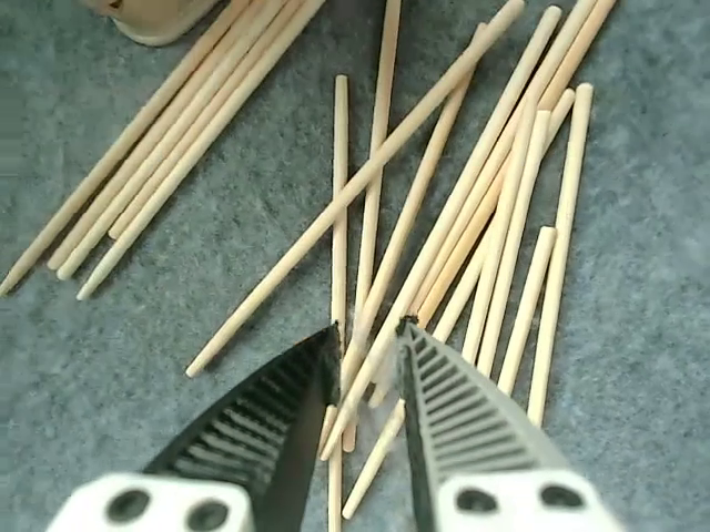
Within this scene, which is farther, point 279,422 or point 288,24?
point 288,24

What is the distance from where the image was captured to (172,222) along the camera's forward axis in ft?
0.698

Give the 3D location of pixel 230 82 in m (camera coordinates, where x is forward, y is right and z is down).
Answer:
(0.196, -0.048, -0.071)

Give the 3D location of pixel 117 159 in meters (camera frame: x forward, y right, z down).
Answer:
(0.209, -0.098, -0.044)

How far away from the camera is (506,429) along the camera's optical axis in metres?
0.091

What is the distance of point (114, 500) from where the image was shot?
0.074 m

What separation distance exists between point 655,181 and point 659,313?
0.049 metres

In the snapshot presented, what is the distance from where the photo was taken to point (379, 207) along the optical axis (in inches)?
7.80

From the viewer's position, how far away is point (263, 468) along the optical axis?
0.084 metres

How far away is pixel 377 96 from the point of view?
0.620ft

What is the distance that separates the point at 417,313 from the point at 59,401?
0.172 meters

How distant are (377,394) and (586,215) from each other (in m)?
0.107

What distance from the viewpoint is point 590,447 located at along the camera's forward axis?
19.9cm

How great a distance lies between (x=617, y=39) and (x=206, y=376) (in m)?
0.208

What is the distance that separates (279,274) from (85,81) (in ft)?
0.380

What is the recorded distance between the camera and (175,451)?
86mm

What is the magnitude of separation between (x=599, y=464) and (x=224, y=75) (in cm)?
21.3

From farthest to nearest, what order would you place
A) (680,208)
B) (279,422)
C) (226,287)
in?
(226,287) > (680,208) > (279,422)

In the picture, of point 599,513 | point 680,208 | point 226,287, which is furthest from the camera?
point 226,287

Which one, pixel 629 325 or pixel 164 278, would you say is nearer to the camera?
pixel 629 325

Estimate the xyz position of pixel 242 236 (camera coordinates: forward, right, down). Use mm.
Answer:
(209, -47, -12)

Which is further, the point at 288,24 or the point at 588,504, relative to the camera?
the point at 288,24

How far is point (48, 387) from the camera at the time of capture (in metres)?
0.233
